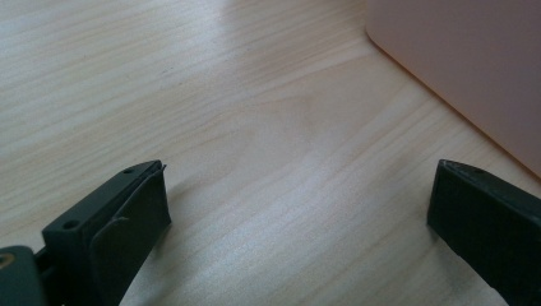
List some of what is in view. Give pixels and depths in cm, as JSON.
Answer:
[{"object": "box wall", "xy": [471, 70], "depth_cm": 10.2}]

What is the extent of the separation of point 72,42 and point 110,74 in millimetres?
32

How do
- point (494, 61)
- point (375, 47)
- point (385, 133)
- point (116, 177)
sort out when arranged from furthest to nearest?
point (375, 47) → point (385, 133) → point (494, 61) → point (116, 177)

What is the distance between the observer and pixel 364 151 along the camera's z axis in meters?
0.111

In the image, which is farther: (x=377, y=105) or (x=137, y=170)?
(x=377, y=105)

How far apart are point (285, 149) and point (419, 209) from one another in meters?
0.054

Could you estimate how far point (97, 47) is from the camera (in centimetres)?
13.6

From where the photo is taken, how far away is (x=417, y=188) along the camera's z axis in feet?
0.343

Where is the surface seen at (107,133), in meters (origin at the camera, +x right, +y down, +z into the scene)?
(-0.067, -0.008, 0.114)

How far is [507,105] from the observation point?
97 mm

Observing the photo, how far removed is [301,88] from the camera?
0.411ft

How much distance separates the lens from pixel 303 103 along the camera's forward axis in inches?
4.78

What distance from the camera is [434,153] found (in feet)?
0.364

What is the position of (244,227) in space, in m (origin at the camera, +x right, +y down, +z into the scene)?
(-0.009, 0.026, 0.098)

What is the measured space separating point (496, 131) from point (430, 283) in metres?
0.064

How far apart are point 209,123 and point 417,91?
0.309 ft

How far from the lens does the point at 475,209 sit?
0.232 feet

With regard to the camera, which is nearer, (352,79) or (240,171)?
(240,171)
